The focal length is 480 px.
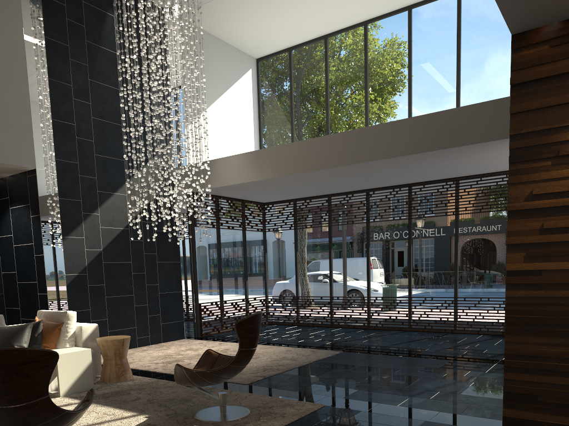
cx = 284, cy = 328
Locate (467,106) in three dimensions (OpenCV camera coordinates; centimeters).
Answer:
(235, -286, 618)

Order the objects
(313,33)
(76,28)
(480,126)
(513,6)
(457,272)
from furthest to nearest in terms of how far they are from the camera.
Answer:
(313,33) > (457,272) > (76,28) > (480,126) > (513,6)

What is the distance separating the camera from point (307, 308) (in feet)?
34.7

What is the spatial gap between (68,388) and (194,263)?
4587 millimetres

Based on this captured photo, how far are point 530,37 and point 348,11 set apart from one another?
6.83m

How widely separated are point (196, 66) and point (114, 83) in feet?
6.81

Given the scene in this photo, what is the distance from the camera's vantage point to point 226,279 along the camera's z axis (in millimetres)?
10135

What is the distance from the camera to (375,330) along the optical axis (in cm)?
956

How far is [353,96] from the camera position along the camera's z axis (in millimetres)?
9468

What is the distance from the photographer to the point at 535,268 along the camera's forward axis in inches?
131

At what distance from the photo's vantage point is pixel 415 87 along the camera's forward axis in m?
8.77

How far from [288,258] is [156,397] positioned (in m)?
6.45

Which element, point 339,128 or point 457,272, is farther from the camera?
point 339,128

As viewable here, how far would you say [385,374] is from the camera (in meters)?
5.66

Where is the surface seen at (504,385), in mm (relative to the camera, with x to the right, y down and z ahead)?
(1616, 422, 3524)

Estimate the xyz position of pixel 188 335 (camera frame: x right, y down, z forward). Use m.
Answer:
(-1.86, 0.15, 9.30)

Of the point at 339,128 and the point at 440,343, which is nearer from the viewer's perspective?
the point at 440,343

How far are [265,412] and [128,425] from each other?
1.17 m

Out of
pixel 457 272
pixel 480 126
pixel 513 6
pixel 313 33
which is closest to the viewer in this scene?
pixel 513 6

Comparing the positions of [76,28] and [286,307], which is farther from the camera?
[286,307]

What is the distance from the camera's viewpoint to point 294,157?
7720 millimetres

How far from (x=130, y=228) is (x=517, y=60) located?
21.0 ft

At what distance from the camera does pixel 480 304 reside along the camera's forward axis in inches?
338
